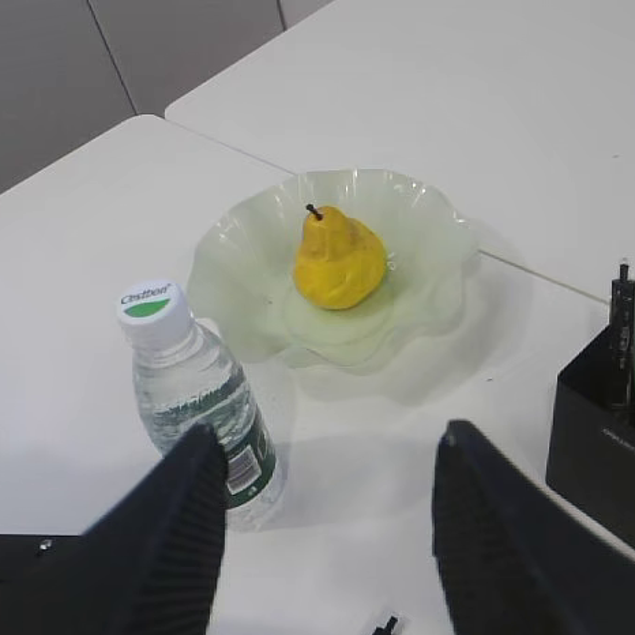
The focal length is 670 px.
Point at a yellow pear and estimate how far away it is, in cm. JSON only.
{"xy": [342, 255], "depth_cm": 49.3}
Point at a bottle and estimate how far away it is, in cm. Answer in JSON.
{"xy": [190, 382], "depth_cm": 33.4}
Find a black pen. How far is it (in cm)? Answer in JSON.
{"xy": [623, 286], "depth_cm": 34.0}
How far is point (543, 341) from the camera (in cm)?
48.2
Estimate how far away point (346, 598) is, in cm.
37.7
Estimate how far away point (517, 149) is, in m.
0.657
